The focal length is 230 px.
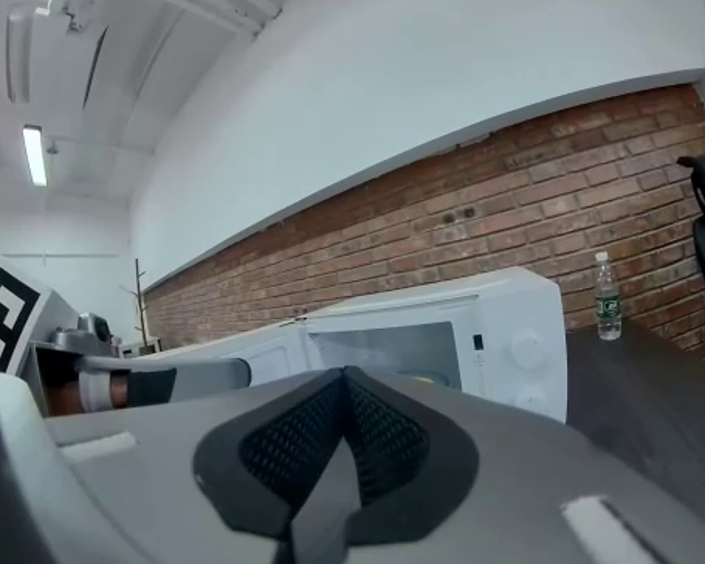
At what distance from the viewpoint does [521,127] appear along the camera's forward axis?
22.41 inches

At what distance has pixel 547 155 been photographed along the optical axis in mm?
547

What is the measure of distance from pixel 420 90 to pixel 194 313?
226.5 centimetres

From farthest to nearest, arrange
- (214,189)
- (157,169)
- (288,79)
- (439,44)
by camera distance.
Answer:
(157,169) > (214,189) > (288,79) > (439,44)

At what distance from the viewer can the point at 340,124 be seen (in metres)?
0.780

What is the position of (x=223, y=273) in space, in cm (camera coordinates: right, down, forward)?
(-89.9, -4.6, 151.5)

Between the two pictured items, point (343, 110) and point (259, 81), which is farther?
point (259, 81)

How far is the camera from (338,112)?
77.6 centimetres

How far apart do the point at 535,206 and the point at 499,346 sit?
594 mm

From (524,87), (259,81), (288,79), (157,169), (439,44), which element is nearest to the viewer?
(524,87)

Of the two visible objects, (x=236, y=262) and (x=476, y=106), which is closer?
(x=476, y=106)

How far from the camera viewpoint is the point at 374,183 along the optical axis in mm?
867

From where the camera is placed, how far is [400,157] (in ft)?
2.318

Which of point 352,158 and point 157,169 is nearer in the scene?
point 352,158

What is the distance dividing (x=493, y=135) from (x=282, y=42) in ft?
4.086

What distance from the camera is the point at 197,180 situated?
1.422 m

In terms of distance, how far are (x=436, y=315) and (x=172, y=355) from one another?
373 millimetres

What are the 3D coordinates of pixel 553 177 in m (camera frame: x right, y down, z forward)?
(0.632, -0.308, 0.551)

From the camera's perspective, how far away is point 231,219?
3.935 ft

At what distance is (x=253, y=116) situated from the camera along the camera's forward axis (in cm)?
104.0

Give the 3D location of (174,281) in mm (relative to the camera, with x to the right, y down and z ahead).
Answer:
(-1855, 31, 2099)

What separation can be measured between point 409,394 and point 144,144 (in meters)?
3.701

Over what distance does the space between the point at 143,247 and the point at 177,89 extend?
1.997 m
